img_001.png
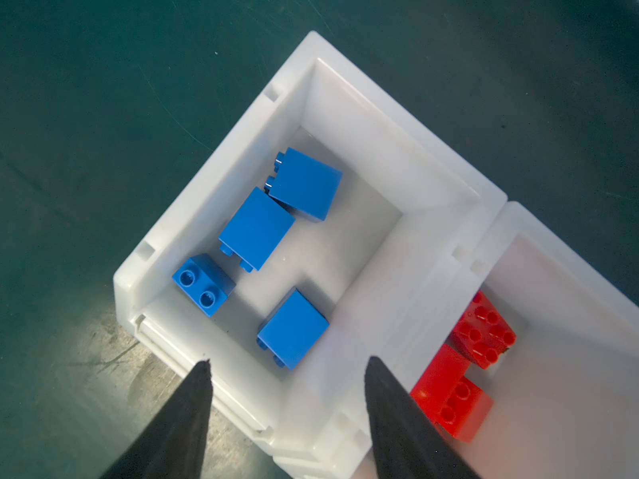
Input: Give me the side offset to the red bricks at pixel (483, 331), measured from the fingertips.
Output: right: 13.6 cm
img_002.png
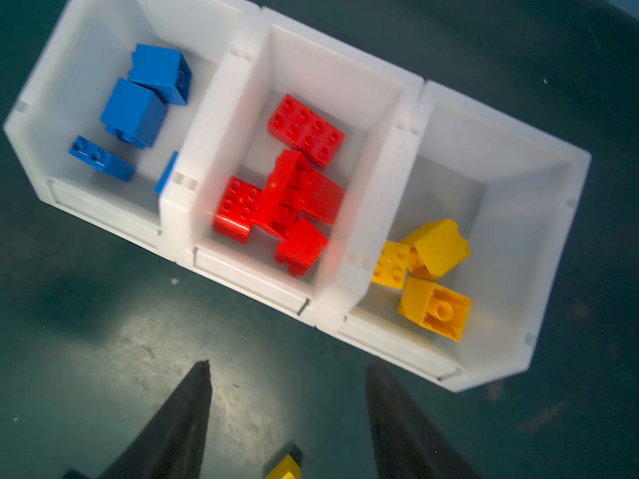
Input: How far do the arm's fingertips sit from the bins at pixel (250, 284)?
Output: 11.6 cm
